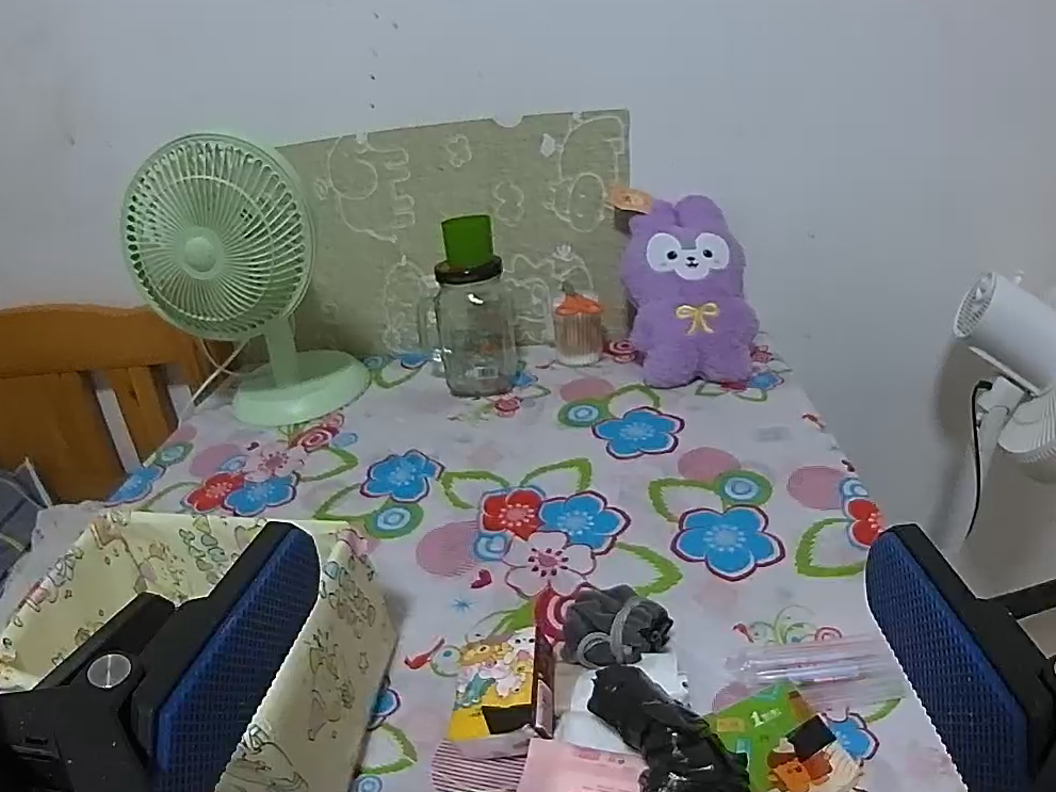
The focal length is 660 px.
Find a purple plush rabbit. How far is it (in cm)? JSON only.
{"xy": [683, 268], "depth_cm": 69.8}
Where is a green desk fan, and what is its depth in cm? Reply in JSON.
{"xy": [215, 224], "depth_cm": 53.7}
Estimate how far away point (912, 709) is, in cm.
29.3
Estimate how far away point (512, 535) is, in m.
0.479
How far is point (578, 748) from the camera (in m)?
0.270
